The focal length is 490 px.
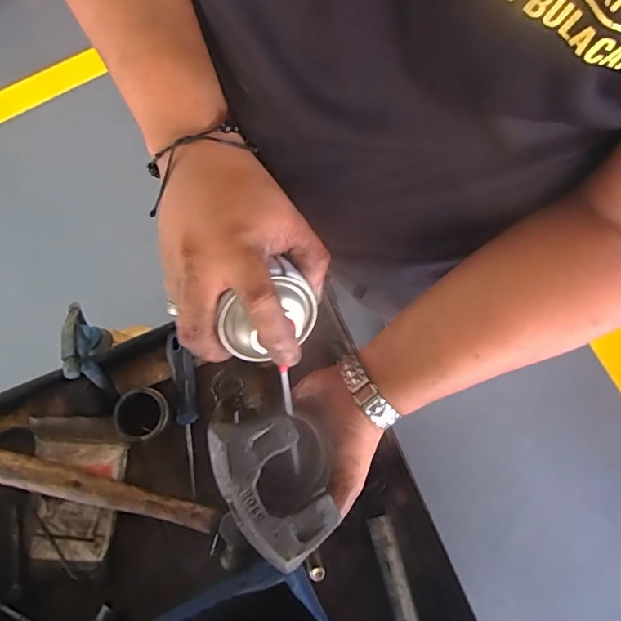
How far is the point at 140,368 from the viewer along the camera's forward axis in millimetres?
530

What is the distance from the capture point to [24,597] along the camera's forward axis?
0.494m

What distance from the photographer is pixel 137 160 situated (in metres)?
1.661

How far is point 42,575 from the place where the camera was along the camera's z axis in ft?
1.639

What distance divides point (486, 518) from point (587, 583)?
0.273m

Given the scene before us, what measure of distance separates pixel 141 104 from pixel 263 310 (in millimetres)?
157

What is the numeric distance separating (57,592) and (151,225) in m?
1.400

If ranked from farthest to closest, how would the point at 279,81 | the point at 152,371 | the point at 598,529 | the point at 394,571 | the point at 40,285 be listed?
the point at 40,285, the point at 598,529, the point at 152,371, the point at 394,571, the point at 279,81

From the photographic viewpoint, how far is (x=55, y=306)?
1638 millimetres

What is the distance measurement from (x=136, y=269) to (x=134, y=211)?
0.198m

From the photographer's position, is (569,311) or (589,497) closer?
(569,311)

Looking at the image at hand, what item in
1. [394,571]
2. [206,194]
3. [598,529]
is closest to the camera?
[206,194]

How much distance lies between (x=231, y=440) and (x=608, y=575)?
1335 mm

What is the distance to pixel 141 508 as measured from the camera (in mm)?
486

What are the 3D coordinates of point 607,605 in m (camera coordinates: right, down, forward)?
(0.744, 0.735, 1.201)

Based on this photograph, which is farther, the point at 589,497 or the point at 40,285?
the point at 40,285

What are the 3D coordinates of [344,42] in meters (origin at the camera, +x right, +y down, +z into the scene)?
(0.016, -0.128, 0.228)

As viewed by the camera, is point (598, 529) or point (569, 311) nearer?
point (569, 311)

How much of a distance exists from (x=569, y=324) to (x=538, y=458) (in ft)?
3.917

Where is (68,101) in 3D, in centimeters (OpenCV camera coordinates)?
(-76.6, -66.4, 157.1)

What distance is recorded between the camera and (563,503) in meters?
1.281

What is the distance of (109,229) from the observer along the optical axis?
165.9 centimetres

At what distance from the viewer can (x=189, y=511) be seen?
1.594 ft
